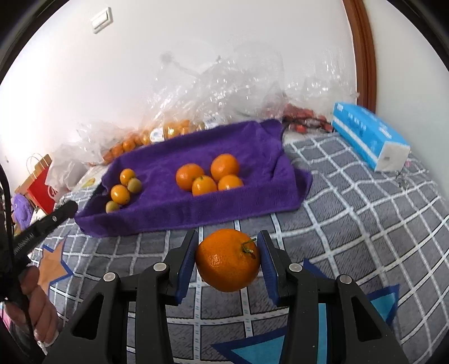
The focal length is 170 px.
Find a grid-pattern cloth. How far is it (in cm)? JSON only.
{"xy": [367, 228], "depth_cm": 13.3}
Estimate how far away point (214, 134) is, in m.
0.340
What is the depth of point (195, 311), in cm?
12.0
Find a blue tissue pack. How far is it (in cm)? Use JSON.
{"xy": [354, 124], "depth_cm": 22.0}
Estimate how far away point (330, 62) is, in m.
0.288
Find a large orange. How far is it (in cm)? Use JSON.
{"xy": [189, 172], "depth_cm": 23.3}
